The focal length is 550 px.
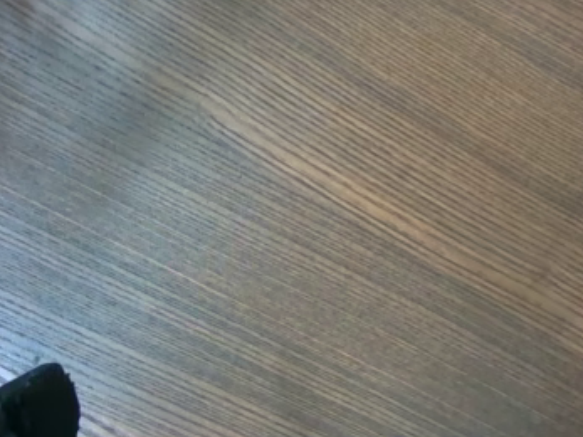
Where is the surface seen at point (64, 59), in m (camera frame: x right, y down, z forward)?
(-0.091, -0.065, 0.233)

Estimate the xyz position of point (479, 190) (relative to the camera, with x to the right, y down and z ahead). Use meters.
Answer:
(0.083, -0.012, 0.232)

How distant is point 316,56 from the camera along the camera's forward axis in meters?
0.234

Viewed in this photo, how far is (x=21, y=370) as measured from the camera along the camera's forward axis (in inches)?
9.05

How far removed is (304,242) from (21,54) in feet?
0.453

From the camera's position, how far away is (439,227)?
0.760 ft

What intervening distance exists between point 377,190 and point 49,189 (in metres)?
0.133

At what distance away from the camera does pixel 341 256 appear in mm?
231

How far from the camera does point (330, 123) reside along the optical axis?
0.233 meters

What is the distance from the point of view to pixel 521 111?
0.234 metres

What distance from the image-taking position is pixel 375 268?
0.231 metres

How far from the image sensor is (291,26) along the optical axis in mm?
234

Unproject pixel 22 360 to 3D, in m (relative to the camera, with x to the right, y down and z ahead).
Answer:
(-0.104, 0.056, 0.230)

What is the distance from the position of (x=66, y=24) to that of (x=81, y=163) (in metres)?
0.058

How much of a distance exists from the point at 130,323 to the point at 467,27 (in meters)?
0.192

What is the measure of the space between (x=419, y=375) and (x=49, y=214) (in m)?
0.165

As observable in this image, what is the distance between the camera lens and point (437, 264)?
231 millimetres

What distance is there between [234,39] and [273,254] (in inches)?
3.64
